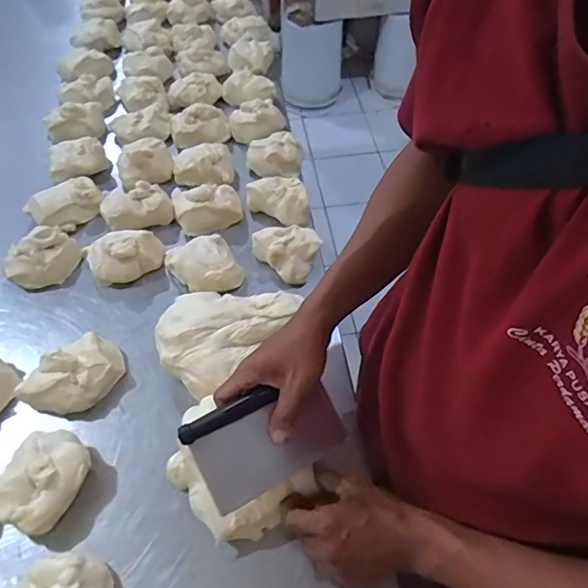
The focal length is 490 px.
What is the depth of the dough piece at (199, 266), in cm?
72.5
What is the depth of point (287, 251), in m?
0.71
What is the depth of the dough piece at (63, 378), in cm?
61.9
